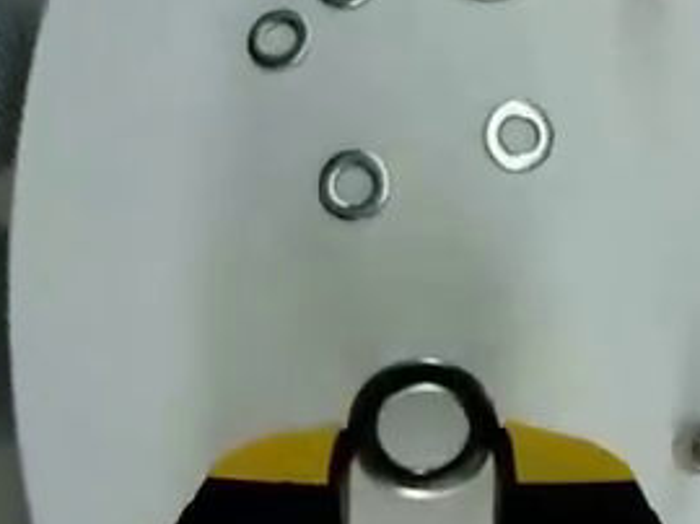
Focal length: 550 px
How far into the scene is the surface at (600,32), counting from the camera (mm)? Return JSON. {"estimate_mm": 138}
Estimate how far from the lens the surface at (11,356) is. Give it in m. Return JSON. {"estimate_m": 0.162}
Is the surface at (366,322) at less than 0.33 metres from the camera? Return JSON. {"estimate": true}
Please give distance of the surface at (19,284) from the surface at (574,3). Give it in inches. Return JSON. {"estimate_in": 7.8}
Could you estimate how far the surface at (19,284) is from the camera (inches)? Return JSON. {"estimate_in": 6.4}
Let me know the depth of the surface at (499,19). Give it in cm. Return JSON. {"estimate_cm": 14.2}
